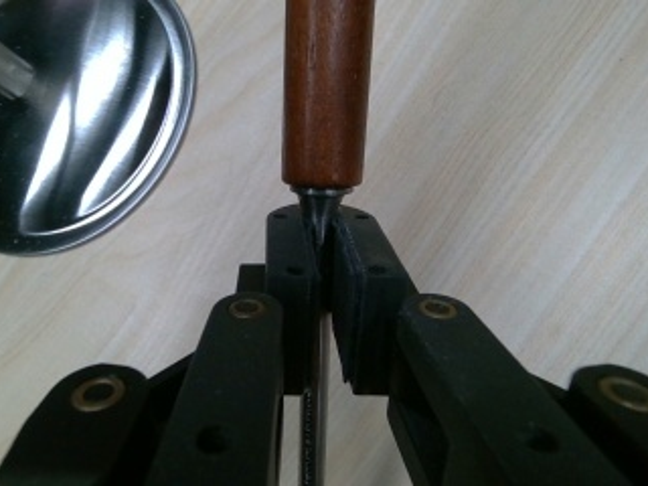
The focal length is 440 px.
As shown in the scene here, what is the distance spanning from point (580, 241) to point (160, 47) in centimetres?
18.1

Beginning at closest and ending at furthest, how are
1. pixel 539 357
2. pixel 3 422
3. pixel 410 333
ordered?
pixel 410 333
pixel 539 357
pixel 3 422

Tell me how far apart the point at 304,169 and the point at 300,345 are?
3.6cm

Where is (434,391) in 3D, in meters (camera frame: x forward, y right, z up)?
(0.064, 0.016, -0.021)

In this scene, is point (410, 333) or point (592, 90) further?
point (592, 90)

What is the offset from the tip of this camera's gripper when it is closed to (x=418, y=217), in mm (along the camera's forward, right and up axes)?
(53, 34, 11)

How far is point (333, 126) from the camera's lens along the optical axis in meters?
0.091

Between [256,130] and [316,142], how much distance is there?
9.6 cm

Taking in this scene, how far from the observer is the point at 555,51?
0.169m

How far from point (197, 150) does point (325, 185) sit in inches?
4.17

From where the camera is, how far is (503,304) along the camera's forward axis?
0.513 ft

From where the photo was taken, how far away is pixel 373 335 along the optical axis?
0.082m

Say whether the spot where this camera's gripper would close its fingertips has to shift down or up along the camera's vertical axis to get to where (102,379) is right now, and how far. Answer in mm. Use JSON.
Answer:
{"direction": "down", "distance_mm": 18}

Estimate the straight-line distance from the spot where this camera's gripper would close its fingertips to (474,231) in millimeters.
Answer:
73

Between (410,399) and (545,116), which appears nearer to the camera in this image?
(410,399)

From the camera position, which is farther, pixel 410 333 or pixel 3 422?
pixel 3 422

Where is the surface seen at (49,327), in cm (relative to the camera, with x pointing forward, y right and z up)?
(17.7, -11.7, -3.6)

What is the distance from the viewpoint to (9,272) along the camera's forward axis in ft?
0.604

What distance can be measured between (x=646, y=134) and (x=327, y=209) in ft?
0.425

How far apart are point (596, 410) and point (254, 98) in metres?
0.161

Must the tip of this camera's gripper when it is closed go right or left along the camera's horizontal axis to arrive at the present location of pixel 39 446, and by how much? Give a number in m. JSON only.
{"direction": "left", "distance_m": 0.034}

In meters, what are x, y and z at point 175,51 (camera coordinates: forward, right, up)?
(0.185, -0.065, 0.083)

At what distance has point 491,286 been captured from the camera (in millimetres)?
158

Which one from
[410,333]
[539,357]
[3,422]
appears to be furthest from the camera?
[3,422]

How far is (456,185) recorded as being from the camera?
0.165m

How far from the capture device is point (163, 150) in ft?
0.595

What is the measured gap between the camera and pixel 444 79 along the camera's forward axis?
17.3 centimetres
